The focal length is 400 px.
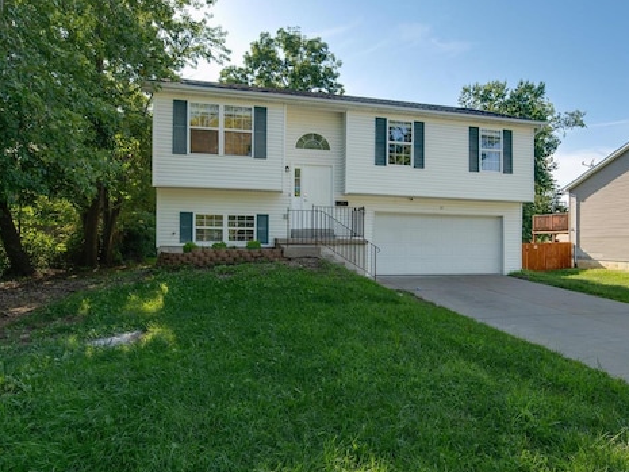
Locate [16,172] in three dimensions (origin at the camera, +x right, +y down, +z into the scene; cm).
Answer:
(-541, -117, 757)

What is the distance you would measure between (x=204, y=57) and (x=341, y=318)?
13.3m

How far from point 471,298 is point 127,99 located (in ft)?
37.5

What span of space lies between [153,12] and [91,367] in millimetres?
11289

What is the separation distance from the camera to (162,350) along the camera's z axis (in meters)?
4.28

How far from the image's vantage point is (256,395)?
3185 millimetres

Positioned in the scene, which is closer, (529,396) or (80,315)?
(529,396)

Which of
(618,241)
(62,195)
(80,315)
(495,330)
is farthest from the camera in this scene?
(618,241)

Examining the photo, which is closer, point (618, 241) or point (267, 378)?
point (267, 378)

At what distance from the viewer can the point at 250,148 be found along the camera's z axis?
10.9 meters

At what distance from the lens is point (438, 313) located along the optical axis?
6.23 m

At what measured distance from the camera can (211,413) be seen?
2.91 m

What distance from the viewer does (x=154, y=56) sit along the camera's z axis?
1081cm

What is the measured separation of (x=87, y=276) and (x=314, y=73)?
54.4 feet

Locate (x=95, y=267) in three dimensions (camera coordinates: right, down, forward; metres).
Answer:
(-8.23, 1.16, 15.57)

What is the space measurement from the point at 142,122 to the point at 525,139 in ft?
40.2

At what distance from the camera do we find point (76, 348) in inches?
178

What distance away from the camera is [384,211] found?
12204mm

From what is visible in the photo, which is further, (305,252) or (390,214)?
(390,214)

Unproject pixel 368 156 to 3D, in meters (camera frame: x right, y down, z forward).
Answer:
(1.61, -2.35, 11.62)

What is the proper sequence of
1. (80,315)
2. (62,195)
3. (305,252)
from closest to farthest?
(80,315) < (305,252) < (62,195)

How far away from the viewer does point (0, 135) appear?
7.17m

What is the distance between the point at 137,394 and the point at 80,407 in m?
0.37
